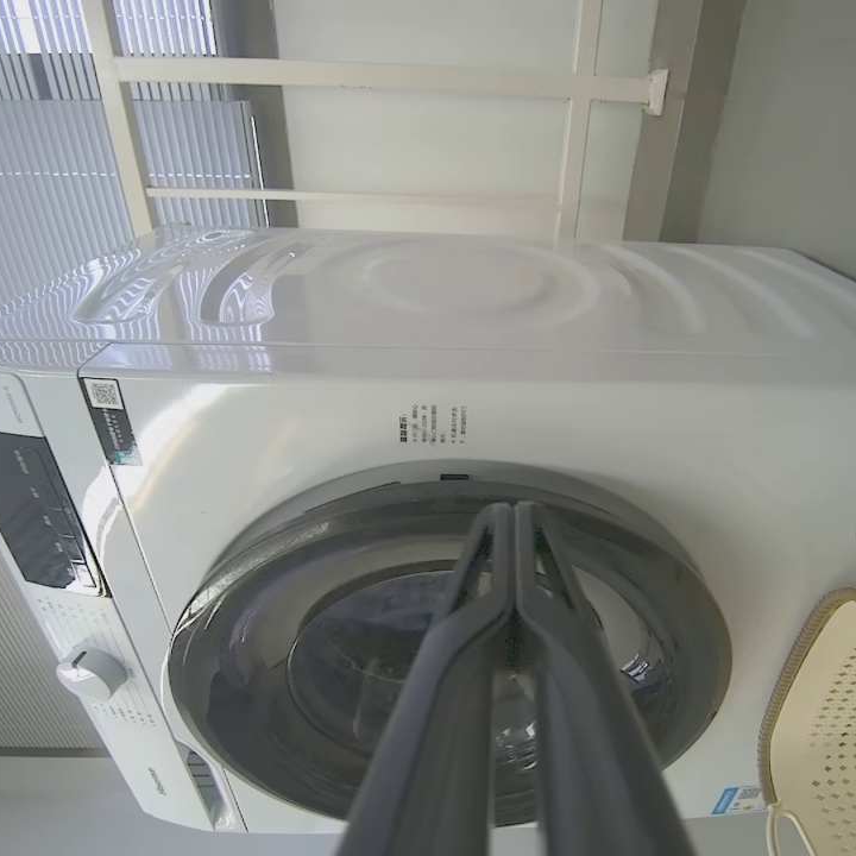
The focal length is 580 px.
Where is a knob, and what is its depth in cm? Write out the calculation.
Pixel: (92, 673)
Endpoints: (64, 658), (117, 688)
Span in the image = √((117 − 64)² + (688 − 658)²) = 61 px
Physical span ≈ 5.0 cm
Depth = focal length × physical span ÷ span in the image = 580 × 5.0 ÷ 61 = 47.5 cm
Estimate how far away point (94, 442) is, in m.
0.37
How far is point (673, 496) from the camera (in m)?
0.44
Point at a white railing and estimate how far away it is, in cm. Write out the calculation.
Pixel: (577, 87)
Endpoints: (106, 119), (589, 119)
Span in the image = 589 − 106 = 483 px
Physical span ≈ 80.7 cm
Depth = focal length × physical span ÷ span in the image = 580 × 80.7 ÷ 483 = 96.9 cm
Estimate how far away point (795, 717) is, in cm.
56.6
